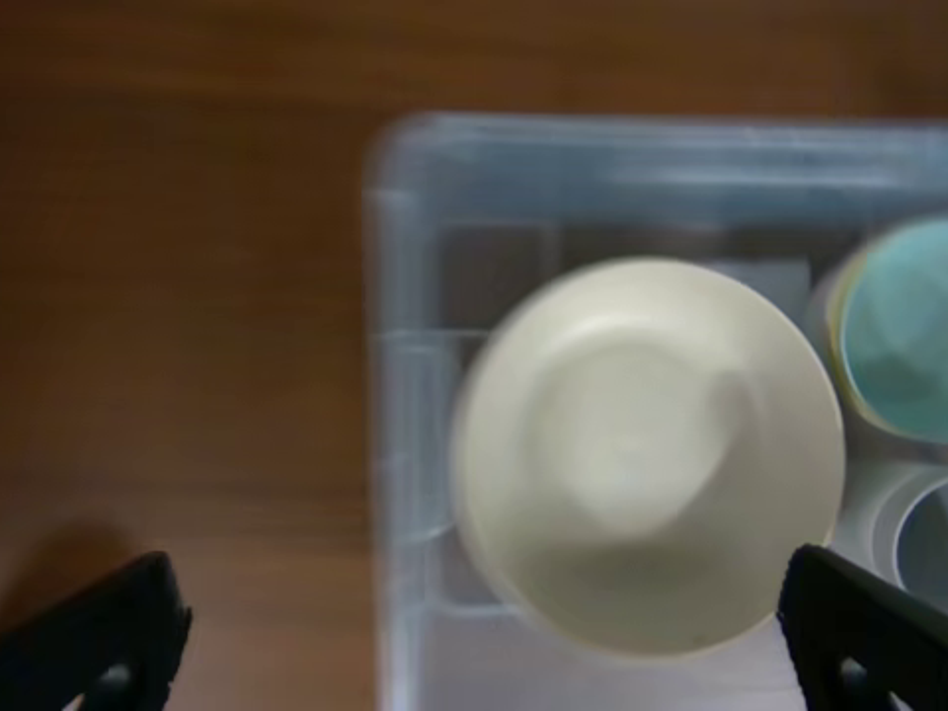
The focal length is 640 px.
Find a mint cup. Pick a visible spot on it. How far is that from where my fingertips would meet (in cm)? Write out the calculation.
Where the fingertips would meet: at (484, 584), depth ≈ 9.5 cm
Mint cup: at (947, 313), depth ≈ 39.8 cm
Ahead = object depth − fingertip depth = 39.8 − 9.5 = 30.3 cm
Right of the fingertips ≈ 28.7 cm
Down from the fingertips ≈ -6.1 cm
Straight-line distance = √(ahead² + right² + down²) = √(30.3² + 28.7² + (-6.1)²) = 42.2 cm
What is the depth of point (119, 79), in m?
0.389
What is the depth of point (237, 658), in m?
0.396
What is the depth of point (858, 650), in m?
0.078
